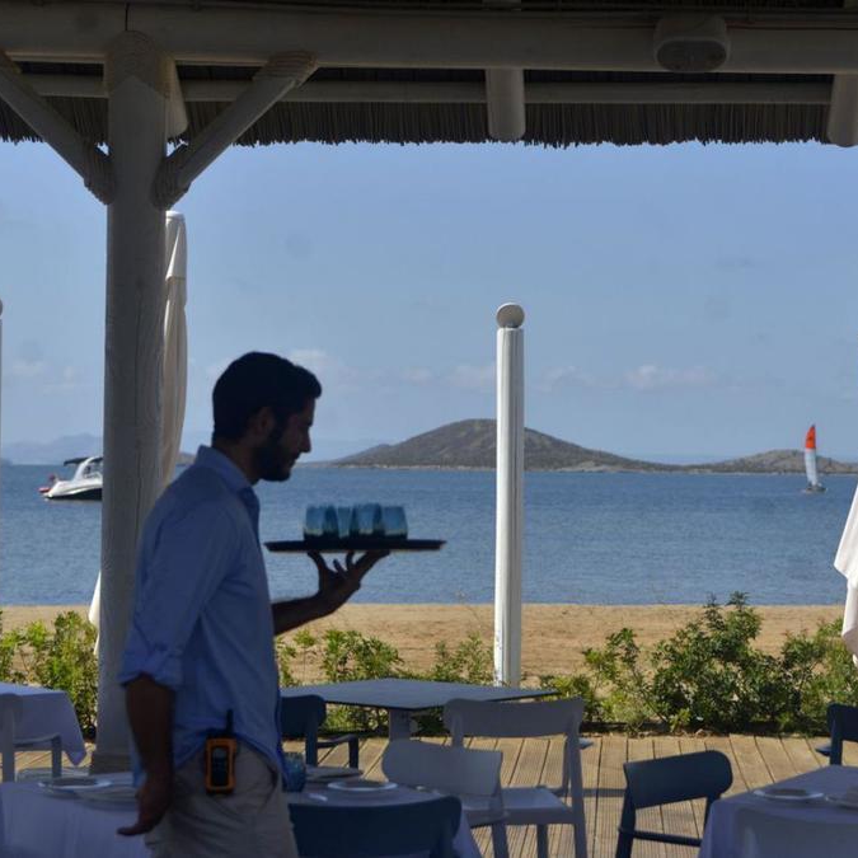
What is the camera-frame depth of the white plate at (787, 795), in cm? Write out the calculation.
Edge pixels: (752, 792), (822, 797)
Actual span parallel to the image plane: about 17.7 cm
Apparent span = sqrt((822 - 752)^2 + (797 - 792)^2) = 70 px
Focal length: about 1710 px
Distance from the camera = focal length * actual span / apparent span = 1710 * 17.7 / 70 = 432.4 cm
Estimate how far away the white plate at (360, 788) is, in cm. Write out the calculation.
Edge pixels: (324, 786), (398, 788)
Actual span parallel to the image plane: about 18.1 cm
Apparent span = sqrt((398 - 324)^2 + (788 - 786)^2) = 74 px
Distance from the camera = focal length * actual span / apparent span = 1710 * 18.1 / 74 = 418.3 cm
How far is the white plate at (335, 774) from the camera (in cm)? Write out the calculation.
Edge pixels: (308, 774), (361, 774)
Actual span parallel to the image plane: about 13.7 cm
Apparent span = 361 - 308 = 53 px
Distance from the camera = focal length * actual span / apparent span = 1710 * 13.7 / 53 = 442.0 cm
